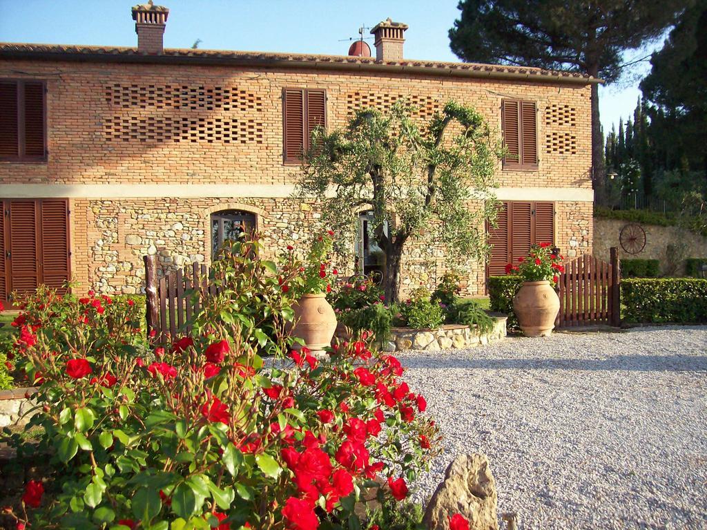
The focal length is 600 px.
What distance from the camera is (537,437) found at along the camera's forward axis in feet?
14.0

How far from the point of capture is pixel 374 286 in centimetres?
851

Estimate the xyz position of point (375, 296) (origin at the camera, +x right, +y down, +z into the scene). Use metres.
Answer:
(0.30, 0.42, 8.15)

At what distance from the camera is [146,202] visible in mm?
12617

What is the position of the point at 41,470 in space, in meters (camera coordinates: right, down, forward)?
(-1.36, 0.90, 2.63)

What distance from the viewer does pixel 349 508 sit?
6.15 feet

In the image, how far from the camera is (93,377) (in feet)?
6.74

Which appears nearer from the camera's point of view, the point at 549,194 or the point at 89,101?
the point at 89,101

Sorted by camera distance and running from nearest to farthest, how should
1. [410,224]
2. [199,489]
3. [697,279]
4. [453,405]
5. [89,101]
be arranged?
[199,489], [453,405], [410,224], [697,279], [89,101]

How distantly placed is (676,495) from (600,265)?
6.89 metres

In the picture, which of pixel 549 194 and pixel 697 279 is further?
pixel 549 194

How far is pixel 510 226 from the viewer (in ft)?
47.6

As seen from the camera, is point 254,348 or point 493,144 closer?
point 254,348

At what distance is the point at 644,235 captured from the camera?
60.6 feet

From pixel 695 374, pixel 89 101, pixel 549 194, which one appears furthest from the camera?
pixel 549 194

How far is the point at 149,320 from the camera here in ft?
23.3

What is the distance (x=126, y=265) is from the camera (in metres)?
12.6

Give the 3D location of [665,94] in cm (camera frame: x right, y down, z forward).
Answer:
(1169, -638, 2261)

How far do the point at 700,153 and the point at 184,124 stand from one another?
64.7 ft

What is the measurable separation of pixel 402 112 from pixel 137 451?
722 centimetres

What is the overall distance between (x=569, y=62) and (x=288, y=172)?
1201cm

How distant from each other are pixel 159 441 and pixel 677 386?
5528 mm

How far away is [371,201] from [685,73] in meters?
18.9
